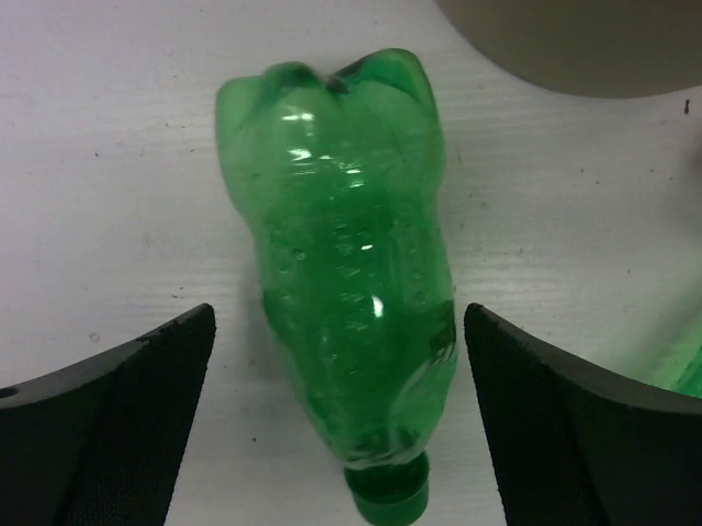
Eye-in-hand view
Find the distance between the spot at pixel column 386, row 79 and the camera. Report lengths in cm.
11.2 centimetres.
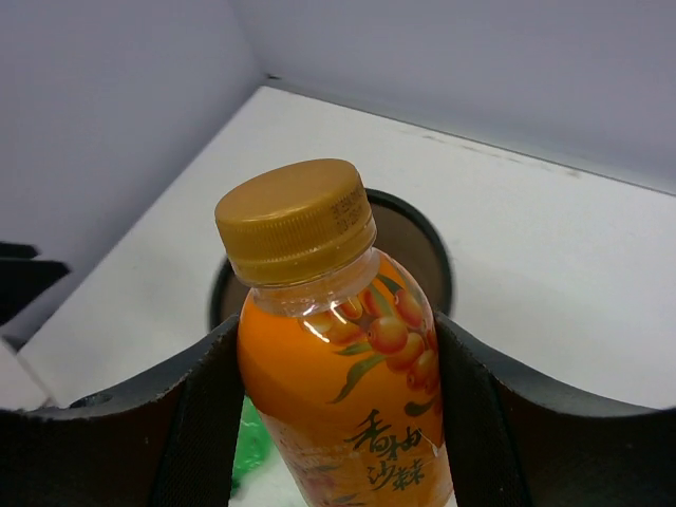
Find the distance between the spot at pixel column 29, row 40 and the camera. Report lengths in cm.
59.8 centimetres.
